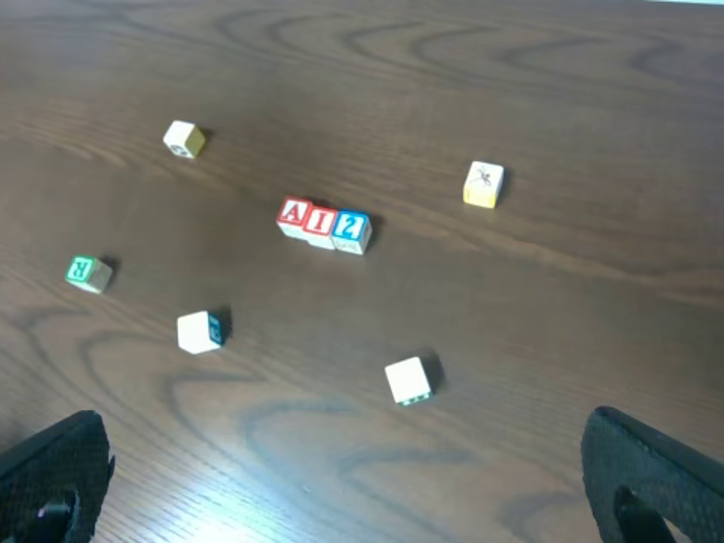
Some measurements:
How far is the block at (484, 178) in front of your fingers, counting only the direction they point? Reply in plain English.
Counting only the direction the gripper points, the block at (484, 178) is ahead of the jaw tips by 38.4cm.
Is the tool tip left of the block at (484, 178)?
Yes.
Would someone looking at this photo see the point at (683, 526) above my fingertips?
No.
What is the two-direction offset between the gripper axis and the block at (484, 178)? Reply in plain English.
The in-plane displacement from the gripper axis to the block at (484, 178) amounts to 13.6cm to the right and 4.3cm down.
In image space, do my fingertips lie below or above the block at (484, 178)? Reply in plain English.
The fingertips appear below the block at (484, 178) in the camera image.
